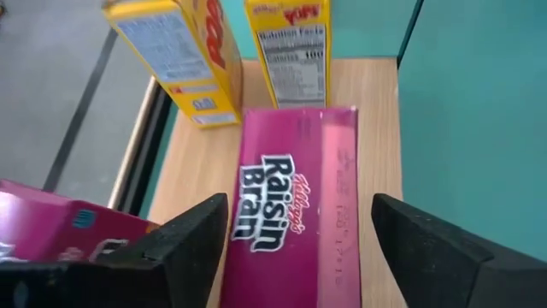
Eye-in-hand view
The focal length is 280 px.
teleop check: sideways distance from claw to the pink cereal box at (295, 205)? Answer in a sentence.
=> Measured sideways from the fingers, the position of the pink cereal box at (295, 205) is 0.004 m left.
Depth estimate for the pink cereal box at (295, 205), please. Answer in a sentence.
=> In camera coordinates, the pink cereal box at (295, 205) has a depth of 0.085 m.
